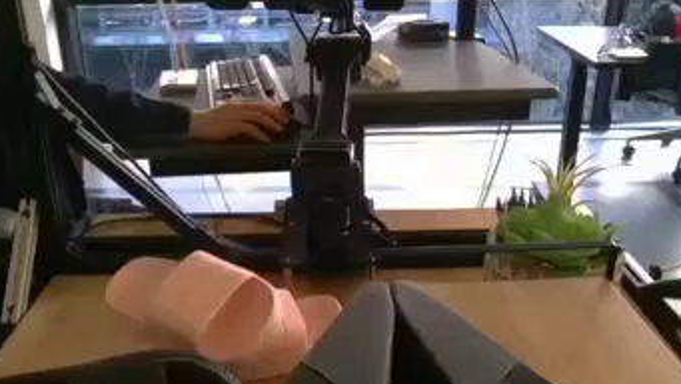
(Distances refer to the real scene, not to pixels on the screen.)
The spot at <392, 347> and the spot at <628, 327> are 71.5 centimeters apart.
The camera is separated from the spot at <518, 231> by 83.5 centimeters.
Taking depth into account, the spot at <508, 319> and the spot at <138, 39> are 313.1 centimeters apart.
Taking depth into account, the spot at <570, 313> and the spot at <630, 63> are 203.6 centimeters apart.
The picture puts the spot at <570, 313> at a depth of 74.2 centimeters.
